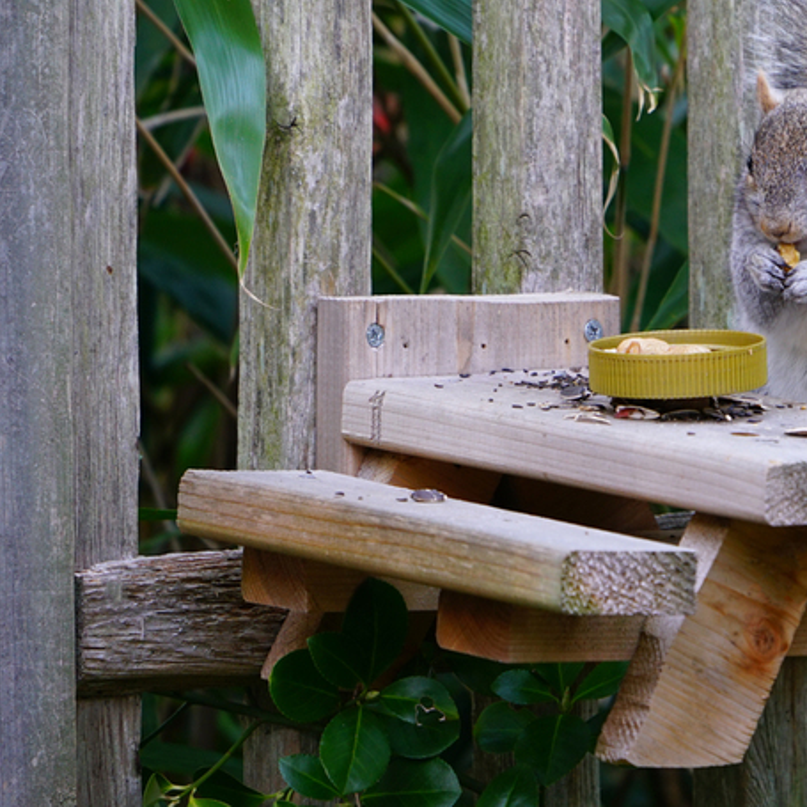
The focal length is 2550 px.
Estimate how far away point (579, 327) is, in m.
1.065
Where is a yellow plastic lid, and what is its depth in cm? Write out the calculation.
Pixel: (678, 369)
Opposite edges: (587, 371), (763, 360)
Size in the image = √((763 − 587)² + (371 − 360)²) = 176 px
Real size ≈ 6.1 cm
Distance from the camera = focal length × real size / size in the image = 2550 × 6.1 / 176 = 88.4 cm
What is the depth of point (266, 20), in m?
1.026
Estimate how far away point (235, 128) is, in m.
0.979
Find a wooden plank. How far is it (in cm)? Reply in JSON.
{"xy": [699, 451], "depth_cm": 83.0}
